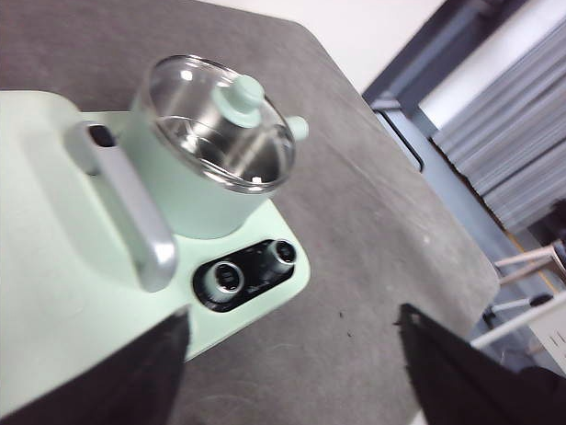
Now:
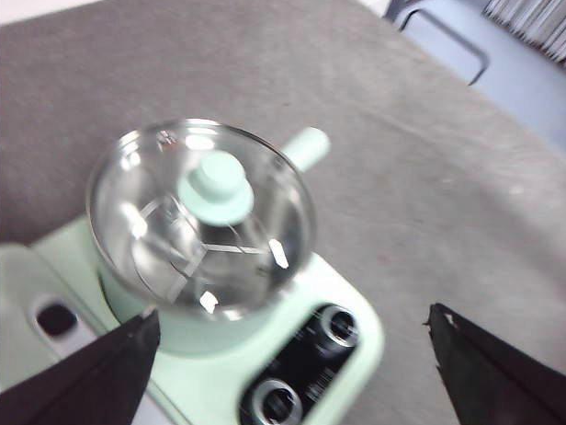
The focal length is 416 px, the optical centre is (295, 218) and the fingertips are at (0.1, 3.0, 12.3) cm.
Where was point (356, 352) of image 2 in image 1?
[288, 278]
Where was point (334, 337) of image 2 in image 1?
[279, 257]
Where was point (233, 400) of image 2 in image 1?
[192, 270]
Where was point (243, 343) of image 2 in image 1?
[210, 237]
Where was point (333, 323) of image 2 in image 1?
[279, 249]
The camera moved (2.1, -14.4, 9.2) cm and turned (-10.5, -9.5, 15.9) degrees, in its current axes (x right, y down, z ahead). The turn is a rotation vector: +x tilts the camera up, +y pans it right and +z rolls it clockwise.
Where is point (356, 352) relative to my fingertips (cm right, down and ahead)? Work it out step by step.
In image 1: (288, 278)
Lens distortion: small
Corrected for the turn = (288, 278) rotated by (10.5, 9.5, -15.9) degrees = (363, 192)
Parallax in y = 192 − 352 = -160 px
Pixels from centre = 192 − 218 = -26 px
Depth = (focal length × move down − pixels from centre × move ahead) ÷ parallax = (416 × (-14.4) − (-26) × 9.2) ÷ (-160) = (-5990.4 − (-239.2)) ÷ (-160) = -5751.2 ÷ (-160) = 35.9 cm
Right of the camera = (x − centre x) × depth ÷ focal length = (356 − 295) × 35.9 ÷ 416 = 5.3 cm
Down from the camera = (y − centre y) × depth ÷ focal length = (352 − 218) × 35.9 ÷ 416 = 11.6 cm
From the fingertips = (right, down, depth) − fingertips = (5.3, 11.6, 35.9) − (0.1, 3.0, 12.3) = (5.2, 8.6, 23.6) cm
Would the fingertips close on that exact spot? no
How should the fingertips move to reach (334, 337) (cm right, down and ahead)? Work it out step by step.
In image 1: (279, 257)
Lens distortion: small
Corrected for the turn = (279, 257) rotated by (10.5, 9.5, -15.9) degrees = (348, 175)
Parallax in y = 175 − 337 = -162 px
Pixels from centre = 175 − 218 = -43 px
Depth = (focal length × move down − pixels from centre × move ahead) ÷ parallax = (416 × (-14.4) − (-43) × 9.2) ÷ (-162) = (-5990.4 − (-395.6)) ÷ (-162) = -5594.8 ÷ (-162) = 34.5 cm
Right of the camera = (x − centre x) × depth ÷ focal length = (334 − 295) × 34.5 ÷ 416 = 3.2 cm
Down from the camera = (y − centre y) × depth ÷ focal length = (337 − 218) × 34.5 ÷ 416 = 9.9 cm
From the fingertips = (right, down, depth) − fingertips = (3.2, 9.9, 34.5) − (0.1, 3.0, 12.3) = (3.1, 6.9, 22.2) cm
Would the fingertips close on that exact spot? no
